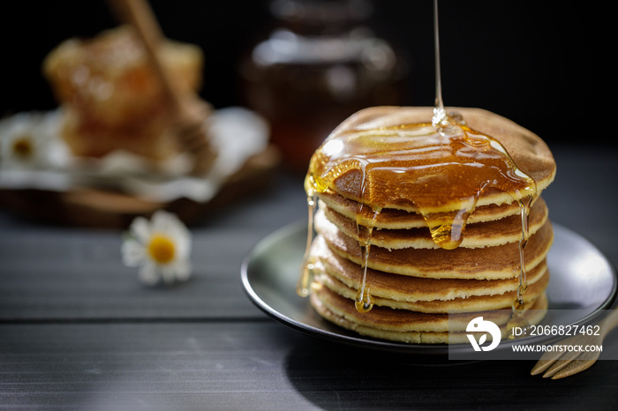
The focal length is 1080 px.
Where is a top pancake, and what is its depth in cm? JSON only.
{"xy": [474, 120], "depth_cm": 47.9}
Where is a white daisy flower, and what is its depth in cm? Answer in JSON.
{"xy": [158, 248], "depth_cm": 56.9}
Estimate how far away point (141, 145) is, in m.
0.673
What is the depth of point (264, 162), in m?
0.704
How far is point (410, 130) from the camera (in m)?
0.464
